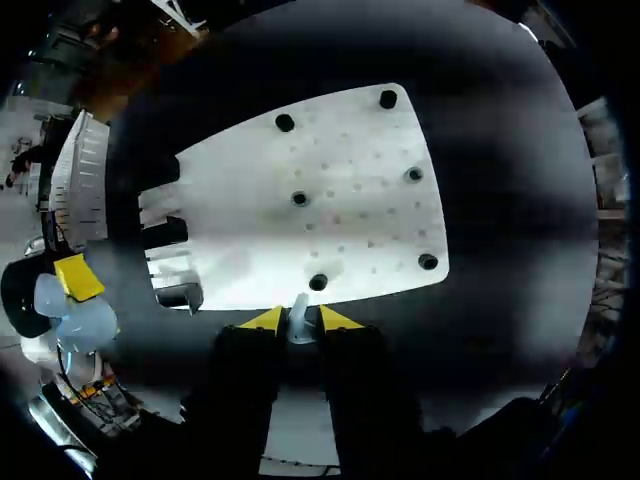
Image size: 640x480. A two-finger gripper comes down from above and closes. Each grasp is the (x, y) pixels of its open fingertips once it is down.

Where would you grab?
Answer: [[168, 212], [176, 255]]

